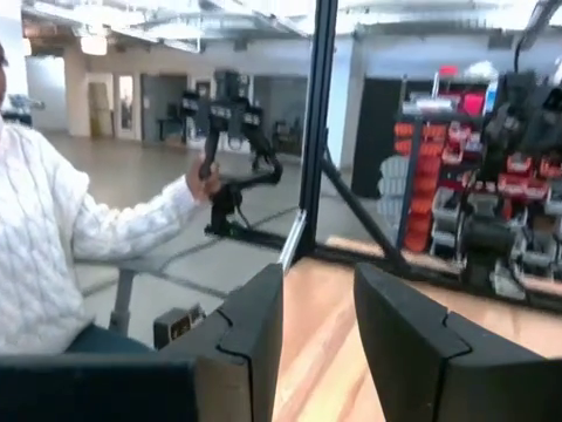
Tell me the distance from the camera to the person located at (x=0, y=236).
Roughly 0.57 meters from the viewpoint.
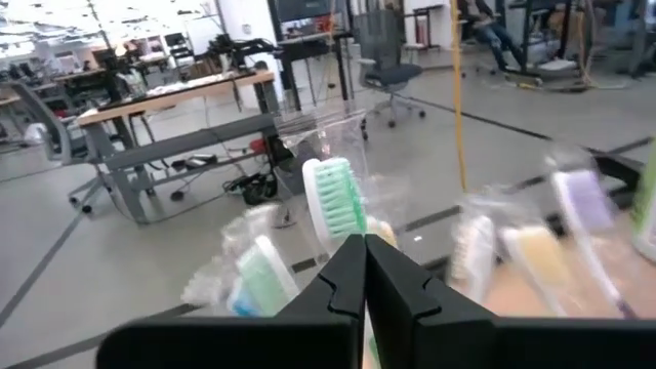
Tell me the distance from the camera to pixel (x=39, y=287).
Roughly 1.87 meters from the viewpoint.
